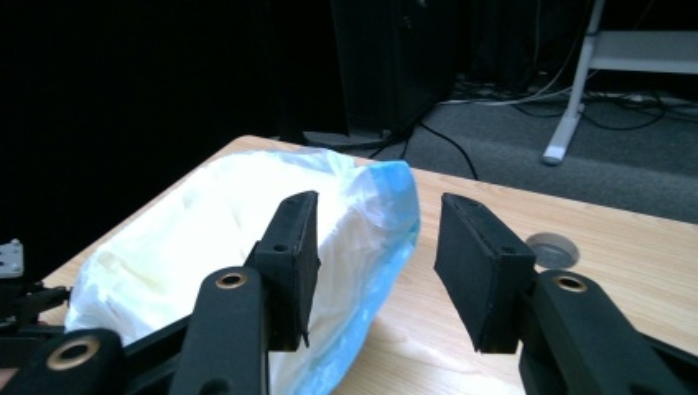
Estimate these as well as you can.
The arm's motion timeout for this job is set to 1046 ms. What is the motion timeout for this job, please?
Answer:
1046 ms
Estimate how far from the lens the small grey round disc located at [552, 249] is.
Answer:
Roughly 0.36 m
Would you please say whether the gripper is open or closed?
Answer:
It is open
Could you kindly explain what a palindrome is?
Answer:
A palindrome is a word or phrase that reads the same forwards and backwards, such as "level".
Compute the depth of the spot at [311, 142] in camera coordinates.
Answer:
Roughly 1.80 m
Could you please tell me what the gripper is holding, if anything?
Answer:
Nothing between its jaws
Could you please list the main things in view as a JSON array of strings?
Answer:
["black gripper jaws", "white and blue plastic bag", "light wooden table", "grey round disc in the table", "cables", "grey carpet", "white metal leg"]
